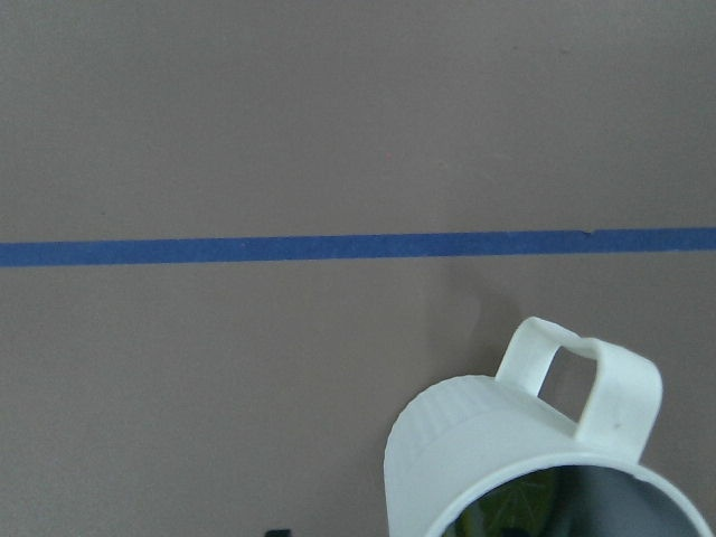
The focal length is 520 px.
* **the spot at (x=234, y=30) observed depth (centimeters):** 21.4
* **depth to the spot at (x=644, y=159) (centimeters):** 21.9
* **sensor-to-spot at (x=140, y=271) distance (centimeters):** 21.7
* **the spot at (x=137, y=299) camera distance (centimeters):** 21.8
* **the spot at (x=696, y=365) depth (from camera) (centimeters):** 22.3
